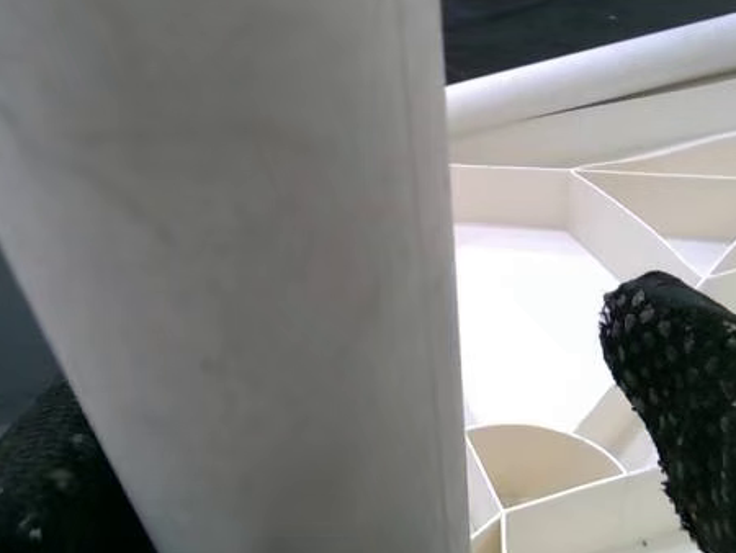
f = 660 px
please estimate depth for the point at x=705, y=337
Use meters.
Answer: That's 0.080m.
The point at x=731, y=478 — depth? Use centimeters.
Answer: Depth: 7.1cm.
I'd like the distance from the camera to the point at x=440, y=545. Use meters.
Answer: 0.070m or so.
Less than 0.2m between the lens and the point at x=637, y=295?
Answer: yes
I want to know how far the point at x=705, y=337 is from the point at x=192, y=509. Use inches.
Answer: Close to 2.4in.
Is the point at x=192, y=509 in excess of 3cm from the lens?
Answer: yes
